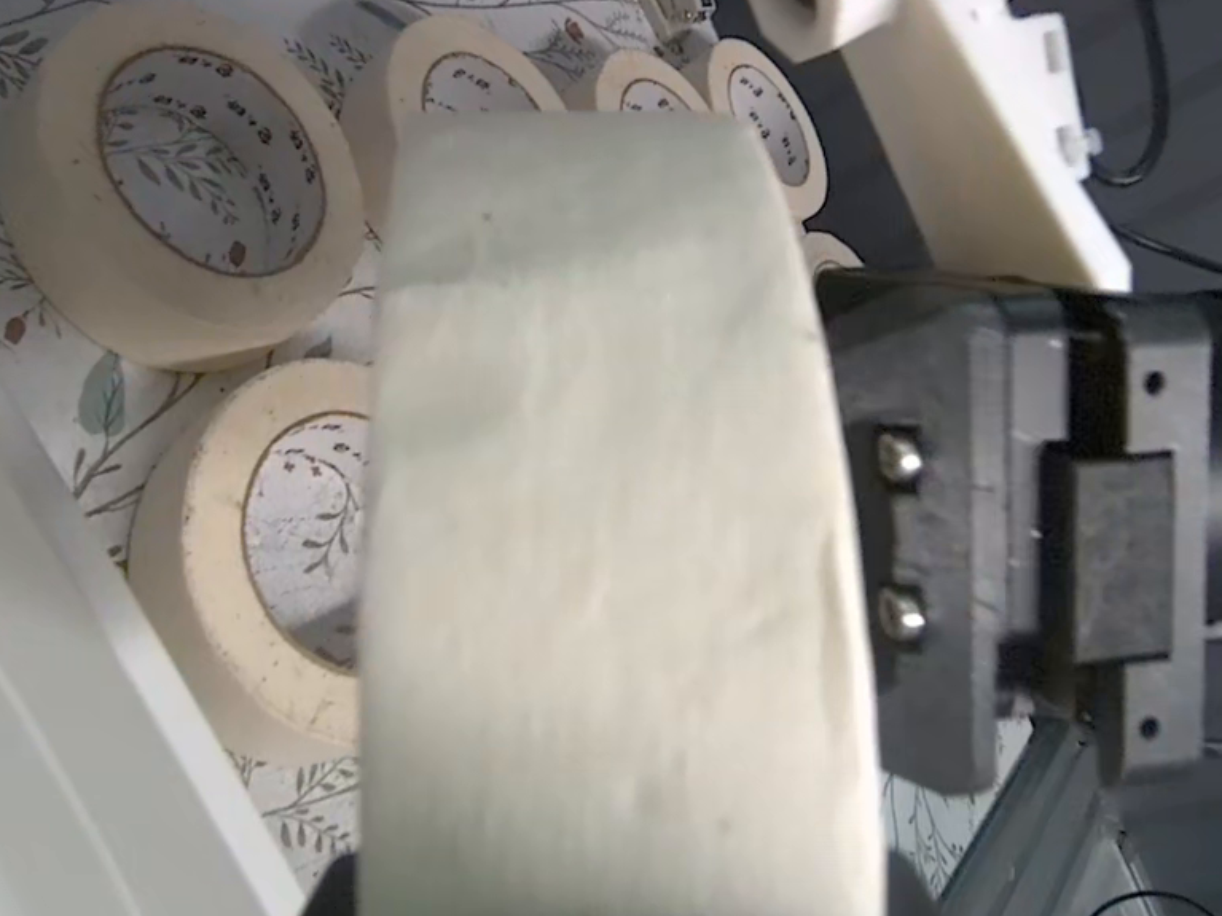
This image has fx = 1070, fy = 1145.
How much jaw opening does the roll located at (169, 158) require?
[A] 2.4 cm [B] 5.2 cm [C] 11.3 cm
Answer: C
